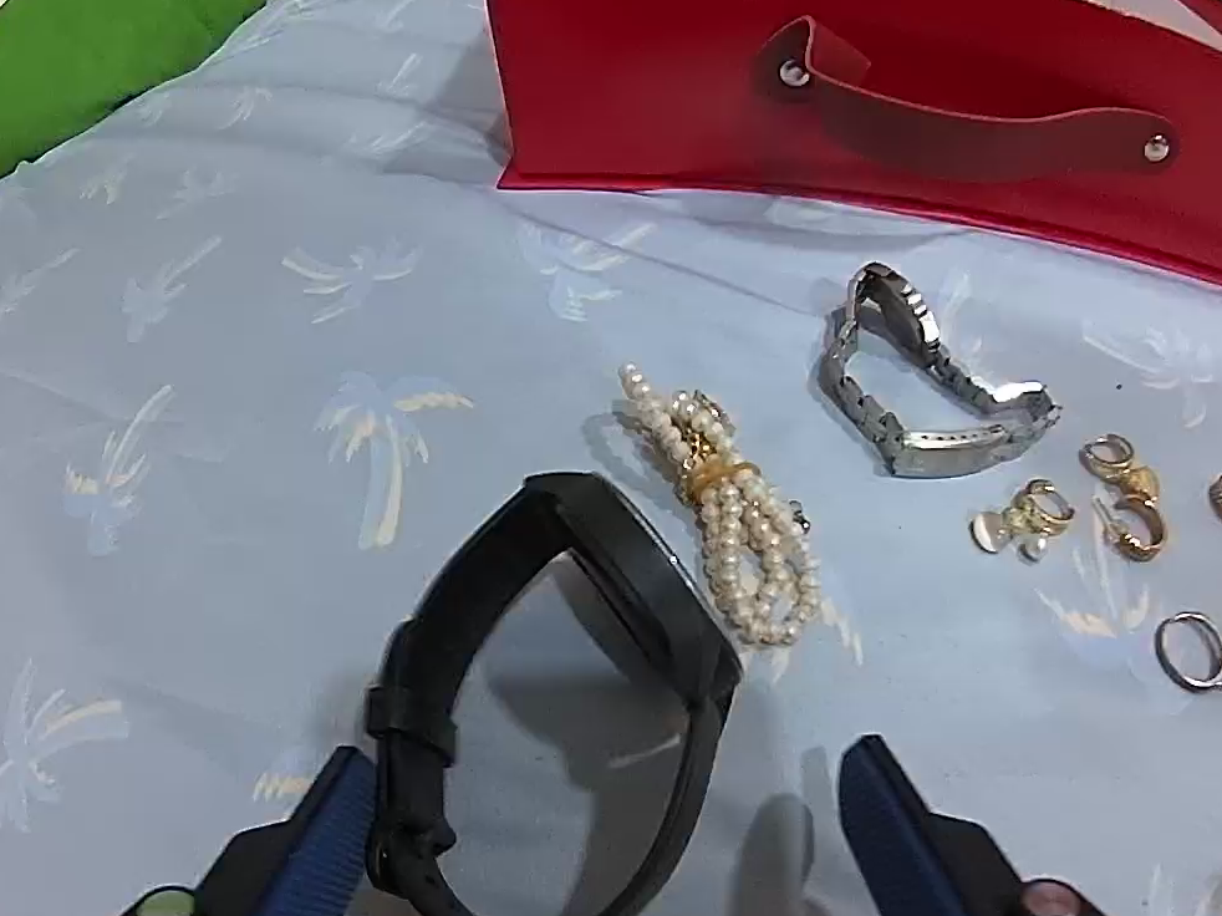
the black watch located at (x=578, y=515)_width: 0.061 meters.
range to the red box located at (x=758, y=26): 0.188 meters.
the pale blue palm-print cloth located at (x=115, y=504) depth (from camera): 0.183 meters.
proximity winner the green cushion located at (x=115, y=4) vs the black watch located at (x=578, y=515): The black watch.
